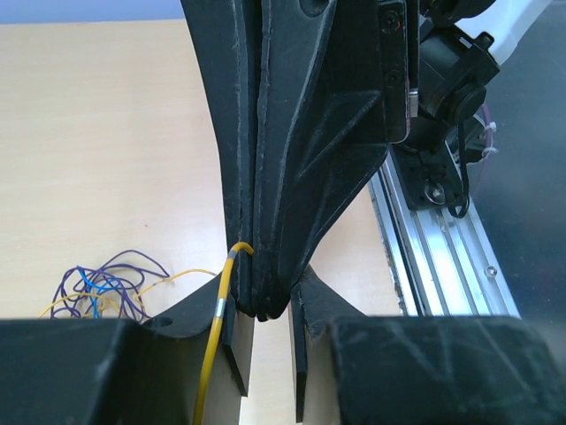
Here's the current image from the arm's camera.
depth at point column 508, row 275: 14.3 inches
depth at point column 444, row 128: 15.0 inches
depth at point column 529, row 175: 16.8 inches
depth at point column 302, row 320: 3.0 inches
depth at point column 484, row 249: 14.6 inches
depth at point column 416, row 212: 15.3 inches
